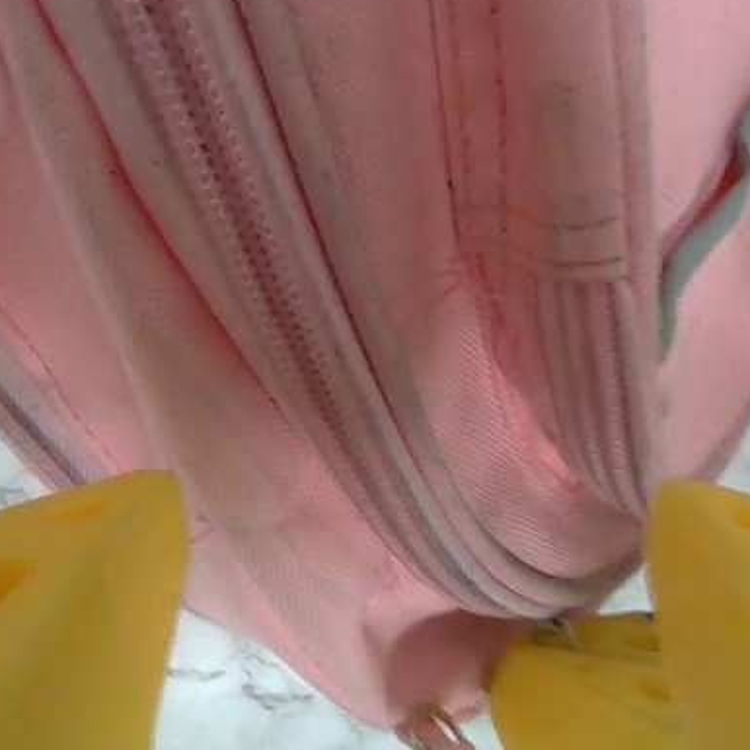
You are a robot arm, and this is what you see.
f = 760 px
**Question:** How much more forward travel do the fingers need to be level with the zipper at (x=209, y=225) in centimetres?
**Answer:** 1.0 cm.

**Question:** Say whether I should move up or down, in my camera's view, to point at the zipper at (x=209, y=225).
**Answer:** Up.

